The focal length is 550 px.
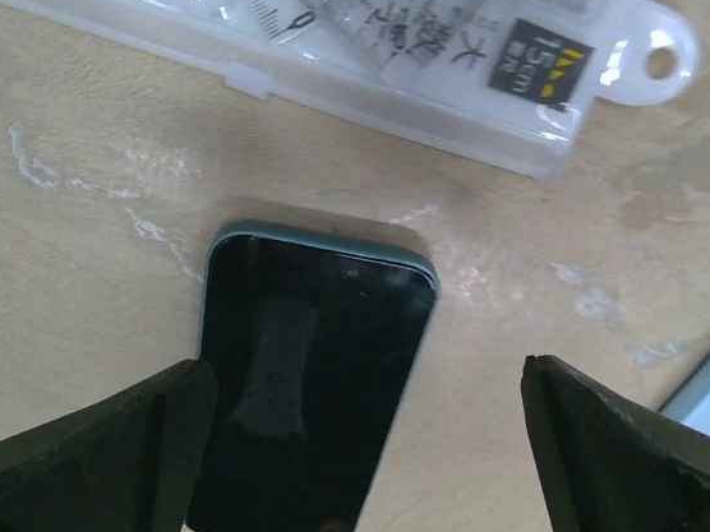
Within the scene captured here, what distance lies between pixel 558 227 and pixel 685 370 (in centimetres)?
9.0

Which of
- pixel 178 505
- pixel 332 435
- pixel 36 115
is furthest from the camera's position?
pixel 332 435

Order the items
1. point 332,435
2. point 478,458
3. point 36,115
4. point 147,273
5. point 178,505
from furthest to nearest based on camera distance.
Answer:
1. point 478,458
2. point 332,435
3. point 147,273
4. point 36,115
5. point 178,505

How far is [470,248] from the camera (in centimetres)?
17.4

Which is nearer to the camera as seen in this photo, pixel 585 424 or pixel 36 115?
pixel 585 424

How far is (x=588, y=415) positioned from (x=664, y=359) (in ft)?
0.42

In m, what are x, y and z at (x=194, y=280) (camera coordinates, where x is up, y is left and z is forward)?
(-0.005, 0.050, 0.178)

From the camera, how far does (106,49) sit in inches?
5.65

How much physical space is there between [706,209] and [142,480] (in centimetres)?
17.7

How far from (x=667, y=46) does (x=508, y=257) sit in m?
0.07

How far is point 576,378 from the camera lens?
117 mm

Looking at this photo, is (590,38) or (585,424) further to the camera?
(590,38)

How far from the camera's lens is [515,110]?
0.490ft

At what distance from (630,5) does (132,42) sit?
4.96 inches

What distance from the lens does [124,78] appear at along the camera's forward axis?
14.7 centimetres

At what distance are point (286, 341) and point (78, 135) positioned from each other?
8.3 cm

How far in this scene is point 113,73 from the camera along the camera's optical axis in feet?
0.48

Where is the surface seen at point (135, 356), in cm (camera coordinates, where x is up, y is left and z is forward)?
(-3.1, 7.4, 19.2)

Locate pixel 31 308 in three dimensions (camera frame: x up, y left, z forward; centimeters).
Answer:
(-1.3, 10.2, 18.2)

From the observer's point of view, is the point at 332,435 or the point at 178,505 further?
the point at 332,435

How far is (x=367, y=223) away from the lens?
16.9 cm

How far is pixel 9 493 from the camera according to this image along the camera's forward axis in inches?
2.82

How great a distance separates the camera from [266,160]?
0.521 ft
